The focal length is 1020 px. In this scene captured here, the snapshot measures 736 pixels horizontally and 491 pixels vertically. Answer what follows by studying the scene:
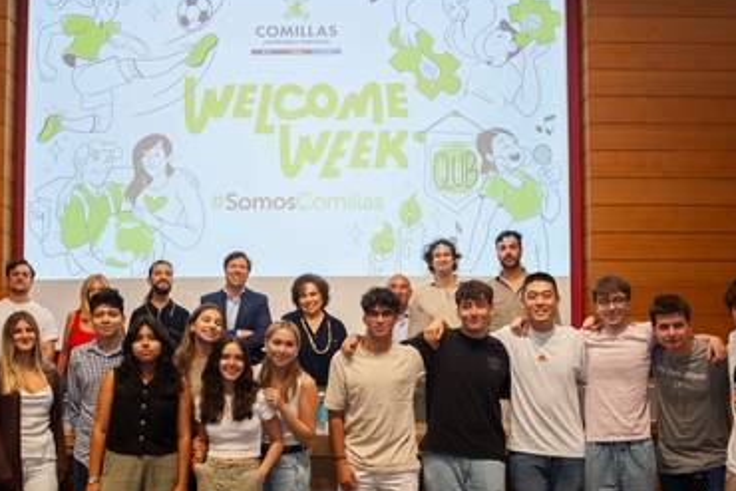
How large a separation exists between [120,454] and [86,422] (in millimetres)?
315

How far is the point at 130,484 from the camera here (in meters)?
4.18

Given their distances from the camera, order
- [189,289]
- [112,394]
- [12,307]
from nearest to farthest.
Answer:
1. [112,394]
2. [12,307]
3. [189,289]

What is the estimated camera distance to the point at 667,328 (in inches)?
165

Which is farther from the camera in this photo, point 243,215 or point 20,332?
point 243,215

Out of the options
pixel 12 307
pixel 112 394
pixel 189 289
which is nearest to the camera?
pixel 112 394

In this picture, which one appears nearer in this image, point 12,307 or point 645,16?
point 12,307

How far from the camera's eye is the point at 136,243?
719 centimetres

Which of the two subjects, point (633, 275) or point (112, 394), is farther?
point (633, 275)

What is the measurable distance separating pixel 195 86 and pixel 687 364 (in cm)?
427

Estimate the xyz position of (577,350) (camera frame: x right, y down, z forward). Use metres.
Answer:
(0.89, 0.45, 4.39)

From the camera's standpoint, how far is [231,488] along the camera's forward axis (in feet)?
13.6

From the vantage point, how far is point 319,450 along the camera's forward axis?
4625 mm

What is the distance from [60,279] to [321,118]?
2201 millimetres

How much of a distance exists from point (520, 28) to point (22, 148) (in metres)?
3.72

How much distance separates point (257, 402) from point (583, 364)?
1.40 m

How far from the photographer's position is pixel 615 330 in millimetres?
4387

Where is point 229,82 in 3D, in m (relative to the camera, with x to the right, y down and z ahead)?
(-1.00, -1.18, 7.31)

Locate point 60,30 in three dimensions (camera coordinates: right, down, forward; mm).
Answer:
(-2254, -1577, 7327)

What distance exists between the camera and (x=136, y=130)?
724 centimetres

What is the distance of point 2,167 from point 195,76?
1.52 metres

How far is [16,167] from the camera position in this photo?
724 centimetres

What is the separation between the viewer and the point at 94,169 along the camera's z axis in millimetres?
7204
